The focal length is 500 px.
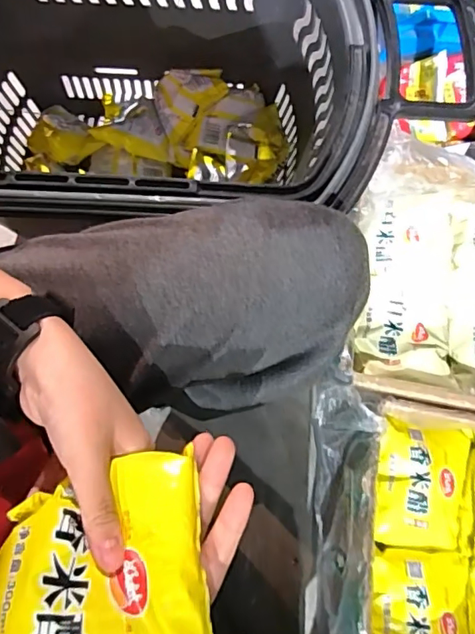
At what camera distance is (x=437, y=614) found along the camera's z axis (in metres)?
0.551

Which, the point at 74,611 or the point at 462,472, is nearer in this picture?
the point at 74,611

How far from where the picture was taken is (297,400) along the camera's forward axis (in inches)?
31.62

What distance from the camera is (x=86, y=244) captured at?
0.371 meters

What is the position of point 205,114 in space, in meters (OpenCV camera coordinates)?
(-0.048, -0.302, 0.711)

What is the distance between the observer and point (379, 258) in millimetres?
629

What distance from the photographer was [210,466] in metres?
0.293

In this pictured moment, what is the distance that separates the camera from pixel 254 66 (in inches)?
27.12

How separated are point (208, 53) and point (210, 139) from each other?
0.121 m

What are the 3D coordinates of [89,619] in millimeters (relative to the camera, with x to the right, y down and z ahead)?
(-68, 134, 247)

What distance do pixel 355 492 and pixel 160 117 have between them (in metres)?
0.562

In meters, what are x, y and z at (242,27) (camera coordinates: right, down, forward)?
(0.008, -0.388, 0.626)

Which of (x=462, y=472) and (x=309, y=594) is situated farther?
(x=309, y=594)

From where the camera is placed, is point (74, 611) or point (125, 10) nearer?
point (74, 611)

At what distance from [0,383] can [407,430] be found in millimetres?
446

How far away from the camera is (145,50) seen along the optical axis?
66.9cm

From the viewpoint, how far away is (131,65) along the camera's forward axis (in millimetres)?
696

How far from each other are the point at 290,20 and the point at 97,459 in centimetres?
56.7

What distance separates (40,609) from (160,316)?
0.163 meters

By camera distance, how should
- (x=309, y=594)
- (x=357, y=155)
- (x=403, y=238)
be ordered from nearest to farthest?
1. (x=357, y=155)
2. (x=403, y=238)
3. (x=309, y=594)

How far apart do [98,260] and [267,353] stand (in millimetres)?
136

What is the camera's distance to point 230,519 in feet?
0.920

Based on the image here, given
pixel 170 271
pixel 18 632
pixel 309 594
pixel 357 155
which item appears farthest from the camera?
pixel 309 594
